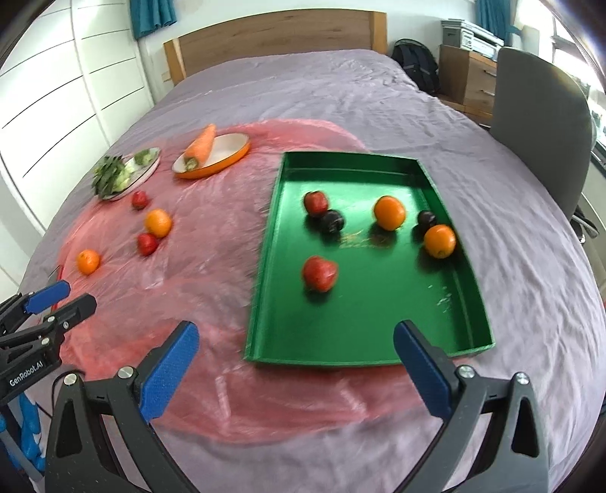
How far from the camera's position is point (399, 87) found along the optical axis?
0.775 metres

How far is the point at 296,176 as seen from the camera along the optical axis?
1.140ft

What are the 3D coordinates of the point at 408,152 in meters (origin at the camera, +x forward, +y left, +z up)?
(0.383, -0.217, 0.196)

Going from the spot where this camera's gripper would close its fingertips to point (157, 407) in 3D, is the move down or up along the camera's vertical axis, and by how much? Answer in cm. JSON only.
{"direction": "down", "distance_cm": 1.9}

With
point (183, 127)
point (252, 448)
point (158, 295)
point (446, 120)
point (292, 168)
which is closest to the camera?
point (252, 448)

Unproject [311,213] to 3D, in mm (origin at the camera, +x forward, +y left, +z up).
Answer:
(272, -19, 48)

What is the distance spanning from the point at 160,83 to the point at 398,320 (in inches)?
85.07

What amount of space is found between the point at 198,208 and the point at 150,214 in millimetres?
78

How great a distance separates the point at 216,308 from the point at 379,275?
169mm

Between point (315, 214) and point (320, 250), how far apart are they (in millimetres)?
46

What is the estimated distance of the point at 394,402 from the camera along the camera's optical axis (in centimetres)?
14.9

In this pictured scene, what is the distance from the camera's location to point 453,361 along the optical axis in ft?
0.488

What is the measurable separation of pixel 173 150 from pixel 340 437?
2.084 ft

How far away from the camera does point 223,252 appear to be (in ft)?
0.861

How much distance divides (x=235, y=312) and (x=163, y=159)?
479mm

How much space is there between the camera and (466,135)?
435 millimetres

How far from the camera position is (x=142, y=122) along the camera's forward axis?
83.0cm

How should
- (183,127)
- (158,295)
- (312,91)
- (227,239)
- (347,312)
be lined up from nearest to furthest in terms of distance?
(347,312)
(158,295)
(227,239)
(183,127)
(312,91)

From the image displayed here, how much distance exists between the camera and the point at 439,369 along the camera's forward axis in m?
0.065

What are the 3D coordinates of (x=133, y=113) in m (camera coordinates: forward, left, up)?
(1.169, 1.192, 1.033)

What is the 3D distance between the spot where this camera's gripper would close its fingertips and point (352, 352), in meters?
0.089

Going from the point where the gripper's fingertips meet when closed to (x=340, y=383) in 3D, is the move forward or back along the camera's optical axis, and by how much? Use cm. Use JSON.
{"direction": "forward", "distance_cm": 3.4}

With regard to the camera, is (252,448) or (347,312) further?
(347,312)

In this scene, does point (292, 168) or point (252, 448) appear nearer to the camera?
point (252, 448)

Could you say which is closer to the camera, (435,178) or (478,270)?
(478,270)

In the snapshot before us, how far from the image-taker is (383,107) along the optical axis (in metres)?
0.572

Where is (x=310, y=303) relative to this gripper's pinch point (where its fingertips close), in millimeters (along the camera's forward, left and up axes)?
(90, -13, -11)
